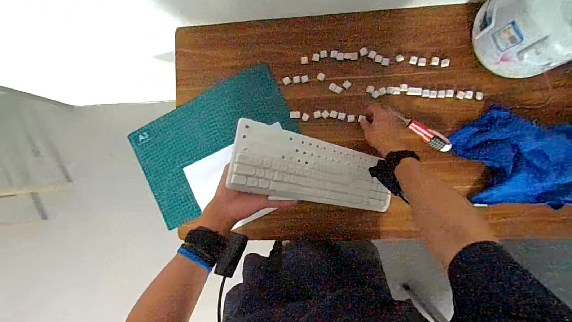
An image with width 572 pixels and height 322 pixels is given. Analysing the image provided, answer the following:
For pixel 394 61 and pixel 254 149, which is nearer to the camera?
pixel 254 149

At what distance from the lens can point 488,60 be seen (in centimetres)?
66.0

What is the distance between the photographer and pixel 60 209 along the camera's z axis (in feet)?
5.56

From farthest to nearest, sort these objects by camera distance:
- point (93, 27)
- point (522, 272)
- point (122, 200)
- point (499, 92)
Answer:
point (122, 200) > point (93, 27) > point (499, 92) > point (522, 272)

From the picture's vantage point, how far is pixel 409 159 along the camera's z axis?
499 mm

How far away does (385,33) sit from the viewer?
0.71m

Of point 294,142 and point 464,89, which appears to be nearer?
point 294,142

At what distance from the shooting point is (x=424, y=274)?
602 mm

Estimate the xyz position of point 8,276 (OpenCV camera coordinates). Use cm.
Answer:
(-133.7, 55.8, 131.2)

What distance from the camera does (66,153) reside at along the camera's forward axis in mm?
1744

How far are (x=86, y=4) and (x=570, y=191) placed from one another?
6.915ft

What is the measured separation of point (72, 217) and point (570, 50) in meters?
2.34

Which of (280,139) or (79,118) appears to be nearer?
(280,139)

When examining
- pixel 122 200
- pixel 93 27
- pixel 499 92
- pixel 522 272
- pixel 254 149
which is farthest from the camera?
pixel 122 200

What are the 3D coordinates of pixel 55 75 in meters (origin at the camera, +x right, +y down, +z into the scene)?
(-1.273, -0.472, 1.500)

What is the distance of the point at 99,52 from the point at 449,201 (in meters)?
1.93

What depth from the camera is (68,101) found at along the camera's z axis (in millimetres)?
1584

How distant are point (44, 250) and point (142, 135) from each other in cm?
126.8

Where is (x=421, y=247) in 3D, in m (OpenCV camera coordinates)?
(0.314, 0.199, 0.629)

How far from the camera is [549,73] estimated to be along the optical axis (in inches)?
25.20

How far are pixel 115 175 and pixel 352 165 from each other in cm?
185.4

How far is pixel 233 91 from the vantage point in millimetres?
750

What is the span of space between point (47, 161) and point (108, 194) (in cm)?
39.0
